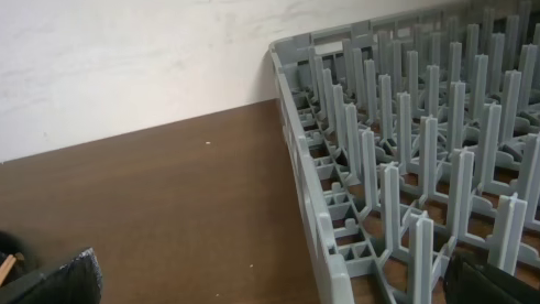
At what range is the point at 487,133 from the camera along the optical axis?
30.5 centimetres

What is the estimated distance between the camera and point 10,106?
1.899 ft

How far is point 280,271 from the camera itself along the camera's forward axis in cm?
31.7

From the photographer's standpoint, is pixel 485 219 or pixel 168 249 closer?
pixel 485 219

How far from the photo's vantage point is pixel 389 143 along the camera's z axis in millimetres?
414

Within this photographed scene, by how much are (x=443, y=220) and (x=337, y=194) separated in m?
0.10

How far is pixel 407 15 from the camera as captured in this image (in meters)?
0.54

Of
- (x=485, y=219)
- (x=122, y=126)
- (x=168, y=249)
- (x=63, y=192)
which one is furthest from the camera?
(x=122, y=126)

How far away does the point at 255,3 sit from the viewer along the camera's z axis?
534 mm

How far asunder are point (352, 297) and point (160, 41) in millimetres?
491

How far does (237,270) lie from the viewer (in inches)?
12.91

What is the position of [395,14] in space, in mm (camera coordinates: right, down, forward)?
(194, -212, 542)

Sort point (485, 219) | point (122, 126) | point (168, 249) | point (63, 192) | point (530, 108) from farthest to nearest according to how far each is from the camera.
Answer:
point (122, 126), point (63, 192), point (530, 108), point (168, 249), point (485, 219)

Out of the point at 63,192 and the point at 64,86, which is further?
the point at 64,86

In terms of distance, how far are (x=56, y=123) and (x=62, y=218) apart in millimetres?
225

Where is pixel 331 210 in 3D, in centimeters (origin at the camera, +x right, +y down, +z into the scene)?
(5.8, 5.5, 33.7)

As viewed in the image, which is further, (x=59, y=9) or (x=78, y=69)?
(x=78, y=69)

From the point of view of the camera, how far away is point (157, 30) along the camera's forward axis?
539 millimetres

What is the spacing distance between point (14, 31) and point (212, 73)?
300 millimetres

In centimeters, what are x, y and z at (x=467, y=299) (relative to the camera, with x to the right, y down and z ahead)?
(4.7, 3.5, 8.6)

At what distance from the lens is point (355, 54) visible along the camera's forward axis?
0.54 metres

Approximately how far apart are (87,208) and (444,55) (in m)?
0.53

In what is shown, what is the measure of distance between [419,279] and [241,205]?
216 millimetres
